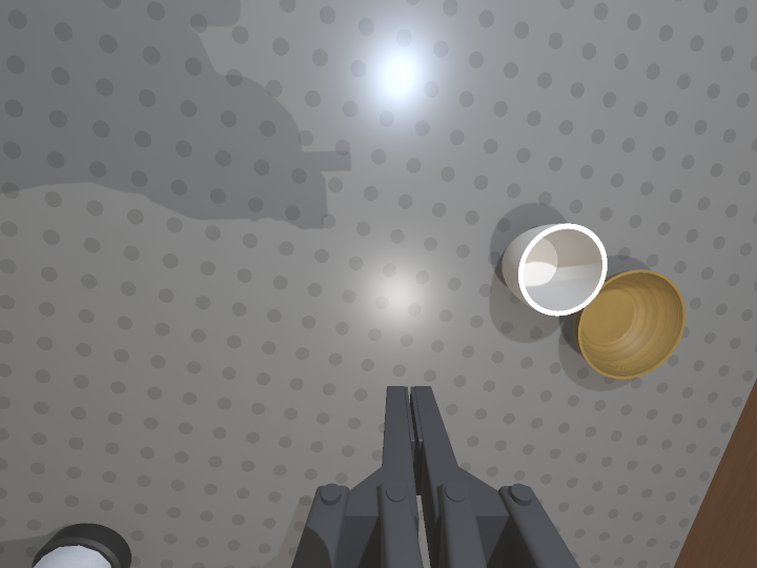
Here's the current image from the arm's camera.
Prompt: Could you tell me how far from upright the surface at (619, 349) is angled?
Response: 50°.

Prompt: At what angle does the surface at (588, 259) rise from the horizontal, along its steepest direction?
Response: 86°.

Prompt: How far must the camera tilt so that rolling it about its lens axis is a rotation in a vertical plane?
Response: 78°.

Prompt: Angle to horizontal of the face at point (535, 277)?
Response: 0°.

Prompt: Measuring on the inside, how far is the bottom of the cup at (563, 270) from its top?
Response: 0.052 metres.

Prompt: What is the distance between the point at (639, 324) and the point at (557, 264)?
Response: 0.124 metres.

